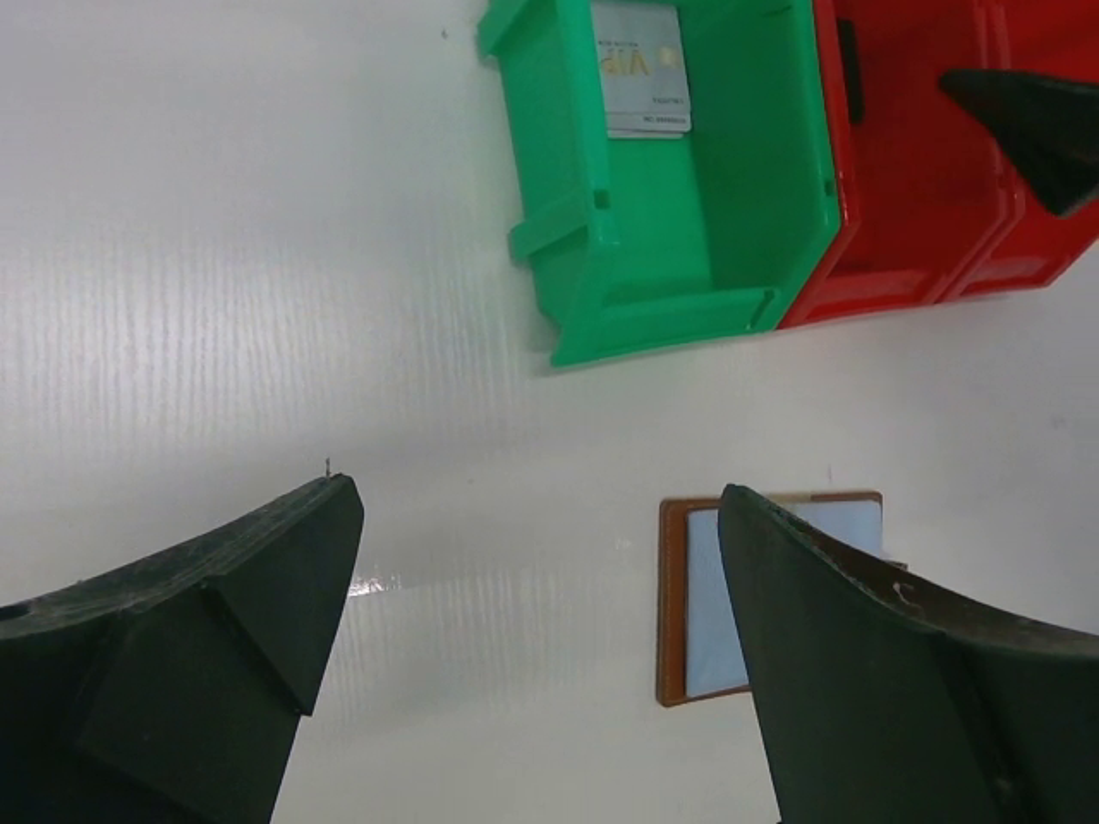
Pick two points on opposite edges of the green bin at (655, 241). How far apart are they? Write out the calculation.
Physical size ≈ 13.0 cm
Edges: (521, 184), (827, 142)
Apparent size = √((827 - 521)² + (184 - 142)²) = 309 px
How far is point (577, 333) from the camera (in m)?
0.270
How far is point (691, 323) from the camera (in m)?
0.298
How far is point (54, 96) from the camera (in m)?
0.229
